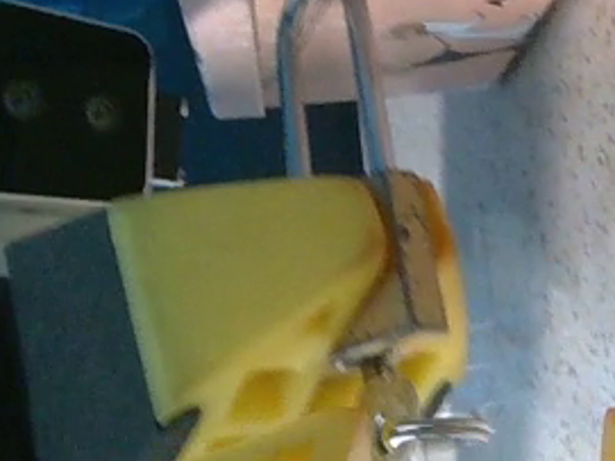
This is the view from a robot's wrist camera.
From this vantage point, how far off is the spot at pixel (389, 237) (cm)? Approximately 13.1 centimetres.
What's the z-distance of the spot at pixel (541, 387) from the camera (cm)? Approximately 27.6 centimetres.
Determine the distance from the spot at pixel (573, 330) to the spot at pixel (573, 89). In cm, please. Approximately 6.7 centimetres.
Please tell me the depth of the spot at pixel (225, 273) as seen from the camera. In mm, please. Approximately 130 millimetres.
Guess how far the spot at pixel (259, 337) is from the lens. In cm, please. Approximately 12.6 centimetres.
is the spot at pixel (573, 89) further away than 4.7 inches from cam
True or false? True.
